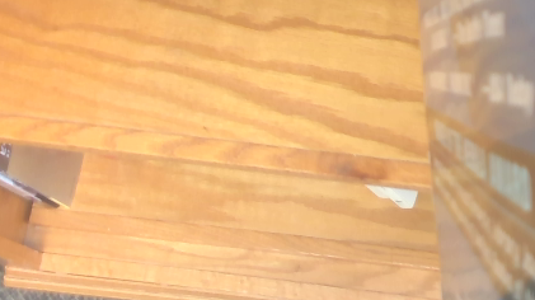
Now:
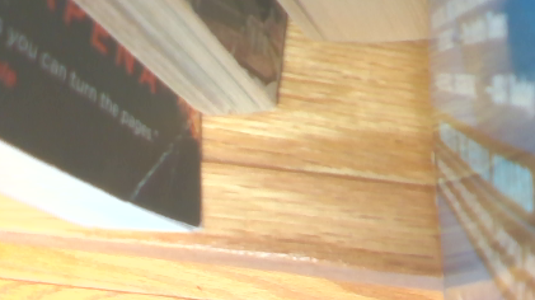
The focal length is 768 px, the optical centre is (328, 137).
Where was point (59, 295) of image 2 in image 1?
[82, 133]
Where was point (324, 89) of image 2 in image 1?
out of view
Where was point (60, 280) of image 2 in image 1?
[83, 120]
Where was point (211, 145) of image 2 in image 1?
out of view
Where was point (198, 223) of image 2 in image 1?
out of view
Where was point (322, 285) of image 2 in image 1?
[315, 127]
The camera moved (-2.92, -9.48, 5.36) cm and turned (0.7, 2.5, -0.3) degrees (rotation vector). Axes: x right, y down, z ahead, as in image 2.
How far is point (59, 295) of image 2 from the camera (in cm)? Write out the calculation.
In image 1: (82, 133)
Lens distortion: small
Without the rotation = (82, 133) rotated by (-0.7, -2.5, 0.3) degrees = (45, 141)
Shift in y = 141 − 295 = -154 px
Pixels from centre = 141 − 137 = 4 px
Depth = (focal length × move down − pixels from centre × move ahead) / shift = (768 × (-9.48) − 4 × 5.36) / (-154) = (-7280.64 − 21.44) / (-154) = -7302.08 / (-154) = 47.4 cm
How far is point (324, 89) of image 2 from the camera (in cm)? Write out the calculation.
In image 1: out of view, so can't triangulate
Estimated depth ≈ 16.6 cm
